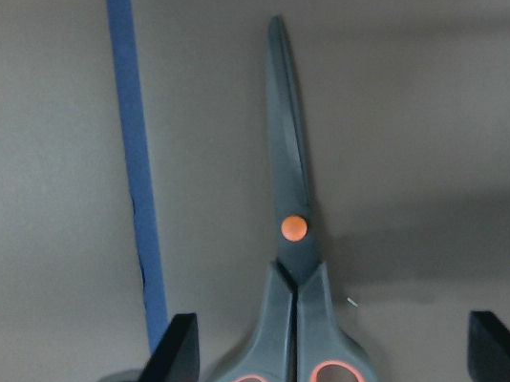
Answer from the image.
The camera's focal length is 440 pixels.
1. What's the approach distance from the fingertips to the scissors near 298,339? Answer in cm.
1.8cm
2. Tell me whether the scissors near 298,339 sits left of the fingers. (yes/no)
yes
